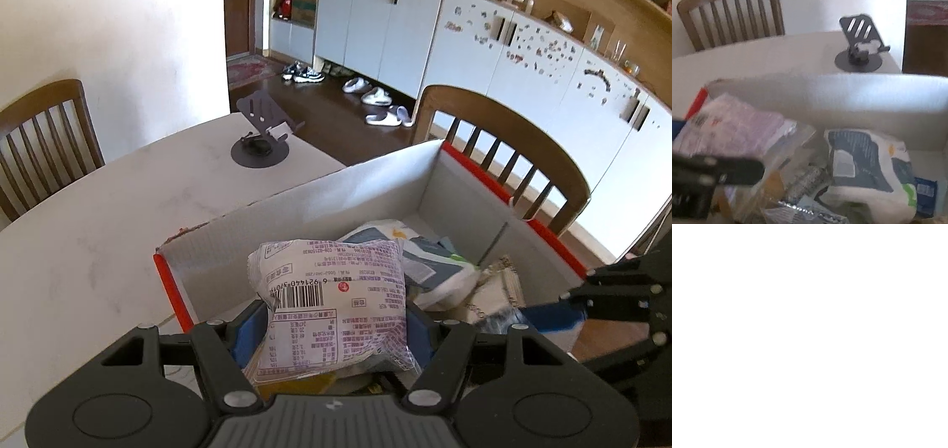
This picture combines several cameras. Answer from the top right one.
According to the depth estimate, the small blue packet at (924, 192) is 25.8 cm from the camera.
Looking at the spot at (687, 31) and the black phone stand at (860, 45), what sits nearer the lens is the black phone stand at (860, 45).
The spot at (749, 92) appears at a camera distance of 29.1 cm.
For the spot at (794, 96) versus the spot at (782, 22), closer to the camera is the spot at (794, 96).
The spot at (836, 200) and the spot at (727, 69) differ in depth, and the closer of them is the spot at (836, 200).
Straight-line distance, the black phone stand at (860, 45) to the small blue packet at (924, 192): 25.1 cm.
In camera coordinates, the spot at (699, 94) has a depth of 28.5 cm.
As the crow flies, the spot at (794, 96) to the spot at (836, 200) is 12.2 cm.
